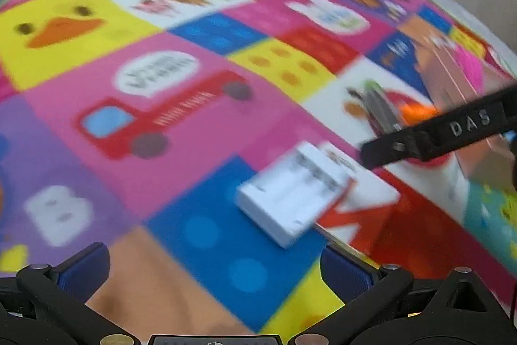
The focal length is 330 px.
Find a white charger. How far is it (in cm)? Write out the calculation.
Position in the image: (290, 194)
Opposite edges: (269, 165), (320, 214)
Apparent size = sqrt((320 - 269)^2 + (214 - 165)^2) = 71 px
True size: about 5.2 cm
Distance = focal length * true size / apparent size = 330 * 5.2 / 71 = 24.2 cm
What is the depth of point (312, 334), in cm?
6.4
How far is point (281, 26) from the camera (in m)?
0.433
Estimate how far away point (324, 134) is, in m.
0.293
